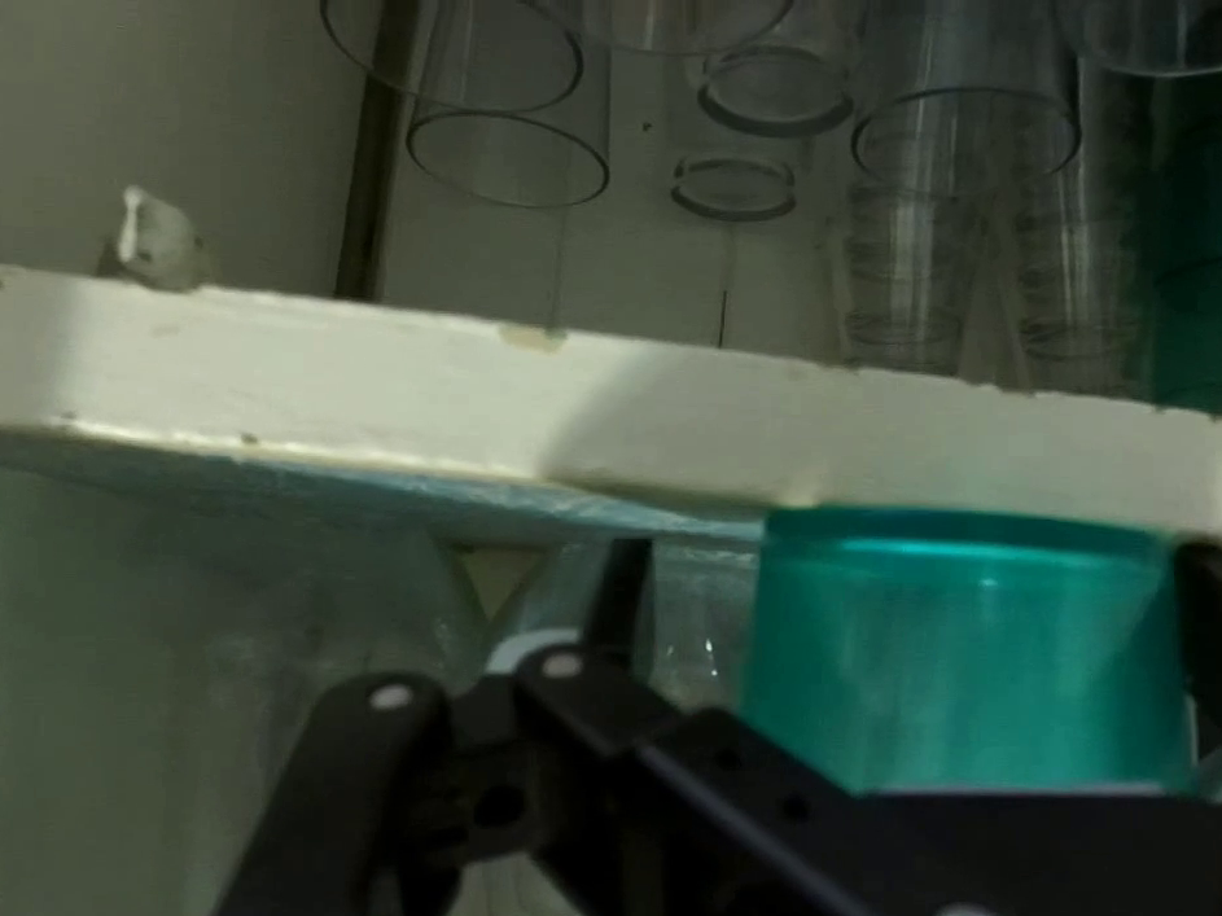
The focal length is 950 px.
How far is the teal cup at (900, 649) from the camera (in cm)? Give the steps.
Real span: about 6.8 cm
Endpoints: (748, 649), (1179, 649)
Span in the image = 1179 - 748 = 431 px
Distance from the camera = focal length * real span / span in the image = 950 * 6.8 / 431 = 15.0 cm
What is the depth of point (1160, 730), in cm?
14.8
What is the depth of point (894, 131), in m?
0.42
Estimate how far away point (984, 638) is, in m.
0.14
